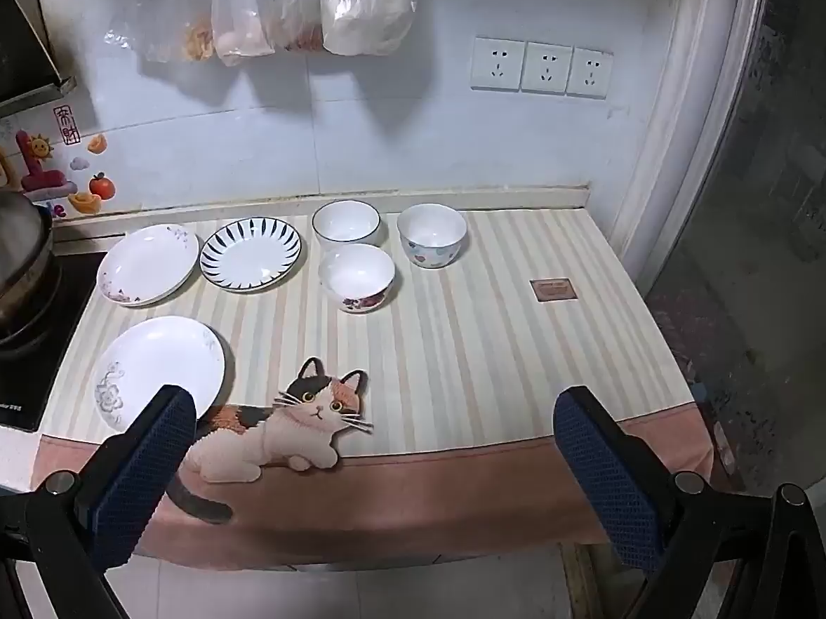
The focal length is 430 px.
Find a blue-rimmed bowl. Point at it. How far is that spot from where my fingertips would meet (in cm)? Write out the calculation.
Where the fingertips would meet: pixel (375, 383), depth ≈ 12.9 cm
Blue-rimmed bowl: pixel (346, 224), depth ≈ 73.7 cm
Forward = object depth - fingertip depth = 73.7 - 12.9 = 60.8 cm
Right of the fingertips ≈ -4.5 cm
Down from the fingertips ≈ -10.5 cm
Straight-line distance = √(forward² + right² + down²) = √(60.8² + (-4.5)² + (-10.5)²) = 61.9 cm
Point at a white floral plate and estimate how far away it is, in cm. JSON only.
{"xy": [147, 264], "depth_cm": 74.0}
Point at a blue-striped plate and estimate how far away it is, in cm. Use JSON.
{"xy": [251, 253], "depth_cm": 74.8}
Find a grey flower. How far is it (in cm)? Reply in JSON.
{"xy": [160, 369], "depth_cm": 56.5}
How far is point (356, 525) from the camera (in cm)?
42.1
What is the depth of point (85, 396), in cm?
52.5
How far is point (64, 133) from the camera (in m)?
0.647
